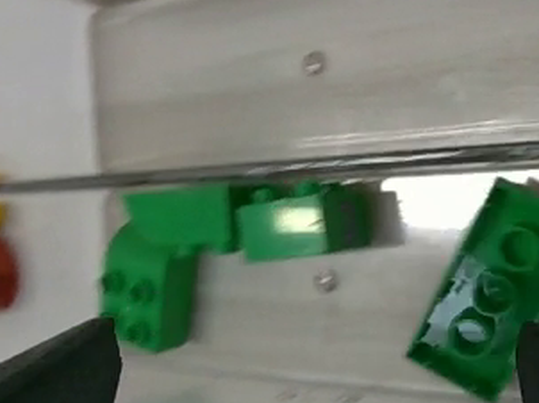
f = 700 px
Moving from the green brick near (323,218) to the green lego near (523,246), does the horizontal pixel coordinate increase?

yes

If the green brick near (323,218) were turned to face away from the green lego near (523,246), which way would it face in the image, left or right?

left

